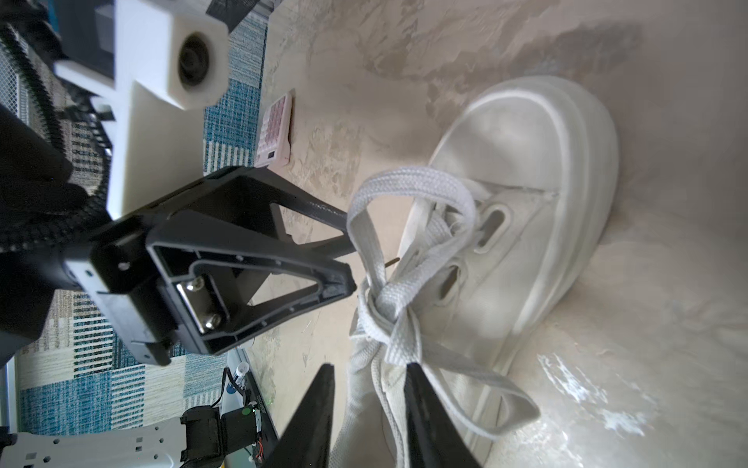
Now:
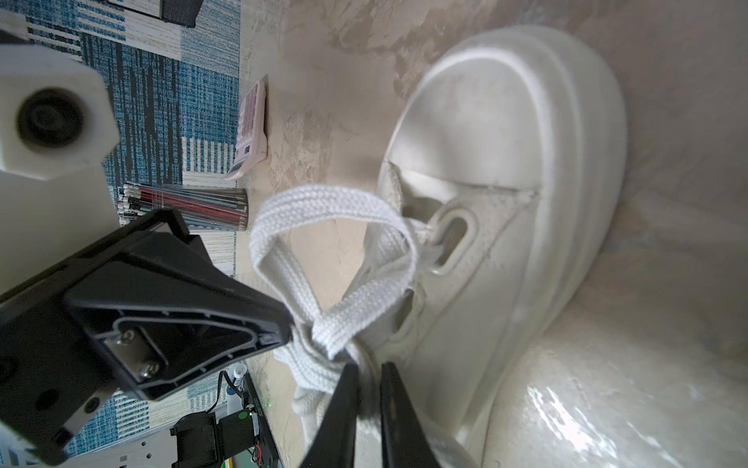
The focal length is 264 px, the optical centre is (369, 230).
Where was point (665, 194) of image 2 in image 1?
[644, 201]
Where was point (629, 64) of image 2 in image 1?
[619, 108]
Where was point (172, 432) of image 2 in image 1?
[182, 420]
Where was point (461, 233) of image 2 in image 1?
[499, 222]
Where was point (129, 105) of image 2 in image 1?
hidden
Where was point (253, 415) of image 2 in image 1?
[256, 412]
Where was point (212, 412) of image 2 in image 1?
[216, 406]
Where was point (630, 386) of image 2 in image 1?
[618, 345]
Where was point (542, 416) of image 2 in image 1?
[549, 377]
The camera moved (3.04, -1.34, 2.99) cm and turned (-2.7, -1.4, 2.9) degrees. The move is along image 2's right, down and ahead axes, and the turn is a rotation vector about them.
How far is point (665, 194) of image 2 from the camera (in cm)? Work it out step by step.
In image 1: (644, 201)
Lens distortion: small
Without the rotation = (644, 201) rotated by (2.7, 1.4, -2.9) degrees = (658, 173)
Shift in y = 173 - 194 = -21 px
Pixels from centre = 173 - 230 = -57 px
Depth = (focal length * move down - pixels from centre * move ahead) / shift = (264 * (-1.34) - (-57) * 2.99) / (-21) = (-353.76 - (-170.43)) / (-21) = -183.33 / (-21) = 8.7 cm
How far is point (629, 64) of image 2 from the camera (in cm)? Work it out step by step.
In image 1: (619, 108)
Lens distortion: small, but non-square pixels can throw off triangulation
Estimated depth ≈ 9.1 cm
